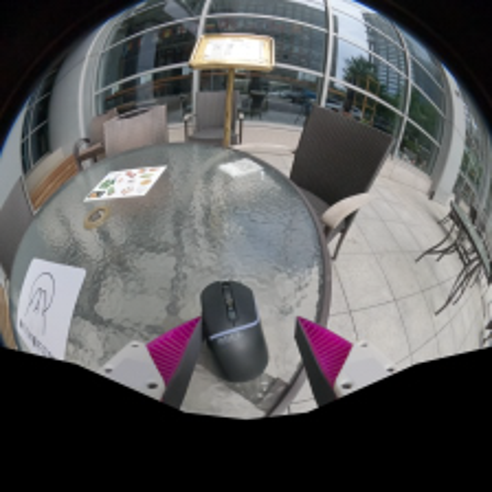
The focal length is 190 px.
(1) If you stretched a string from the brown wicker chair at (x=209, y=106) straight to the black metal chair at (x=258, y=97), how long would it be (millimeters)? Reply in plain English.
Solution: Measured in 3D, the distance from the brown wicker chair at (x=209, y=106) to the black metal chair at (x=258, y=97) is 823 mm.
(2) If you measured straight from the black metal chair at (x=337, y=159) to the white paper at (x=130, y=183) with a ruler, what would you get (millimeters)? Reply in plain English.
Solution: The distance from the black metal chair at (x=337, y=159) to the white paper at (x=130, y=183) is 930 mm.
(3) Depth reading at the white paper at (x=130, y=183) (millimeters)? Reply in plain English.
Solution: Measured from the camera, the white paper at (x=130, y=183) is 407 mm away.
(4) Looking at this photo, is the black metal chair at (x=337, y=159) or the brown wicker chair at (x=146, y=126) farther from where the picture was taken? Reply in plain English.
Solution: Checking the black metal chair at (x=337, y=159) against the brown wicker chair at (x=146, y=126), the farther from the camera turns out to be the brown wicker chair.
